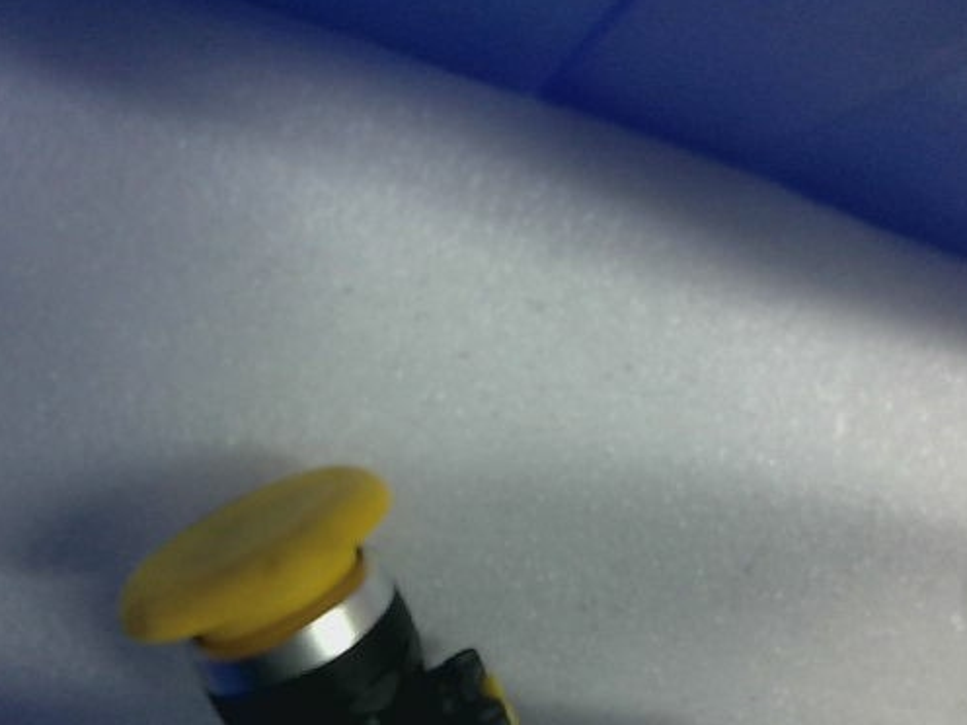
[INFO] the yellow-capped button at pixel x=268, y=562 real-world length (cm): 4.3
